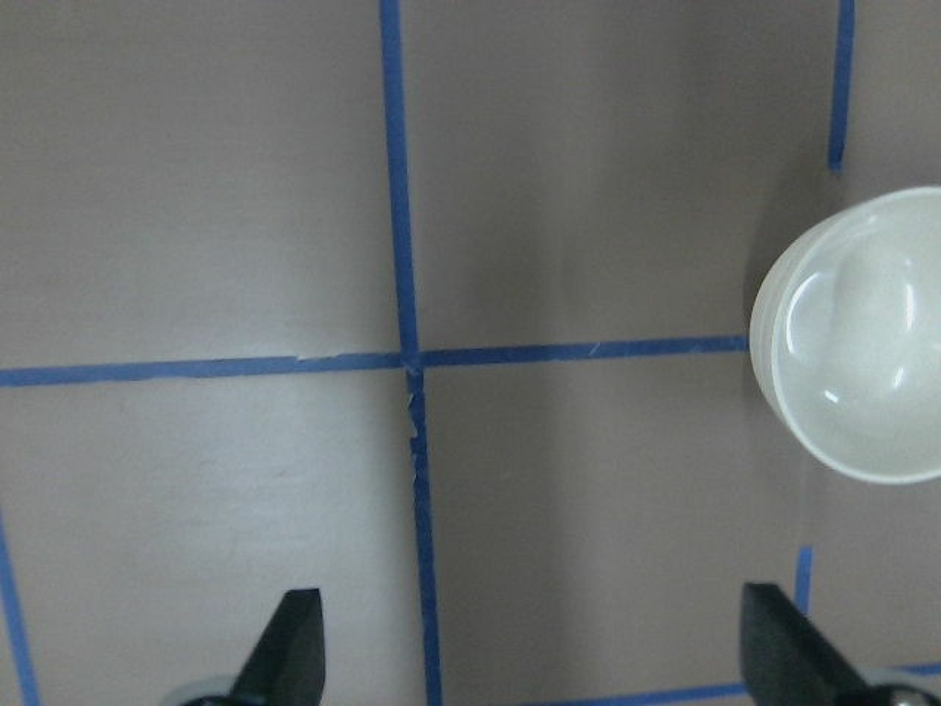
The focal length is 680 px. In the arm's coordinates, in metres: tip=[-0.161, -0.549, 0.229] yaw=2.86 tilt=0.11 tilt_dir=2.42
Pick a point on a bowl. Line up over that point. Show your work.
Bowl: pixel (844, 337)
Where the gripper would land: (458, 392)
Error right in the image ≈ 0.225 m
Error up in the image ≈ 0.027 m
Image right, in the arm's axes = (cos(yaw), sin(yaw)) = (cos(2.86), sin(2.86)) = (-0.961, 0.278)
Image up, in the arm's axes = (-sin(yaw), cos(yaw)) = (-0.278, -0.961)
Move = error right × image right + error up × image up = 0.225 × (-0.961, 0.278) + 0.027 × (-0.278, -0.961) = (-0.224, 0.037) m
New position = tip + move = (-0.161, -0.549) + (-0.224, 0.037) = (-0.385, -0.512) m
Length of the move = √((-0.224)² + 0.037²) = 0.227 m
Lined up before moving (within 0.02 m)? 0.227 ≥ 0.02, so no
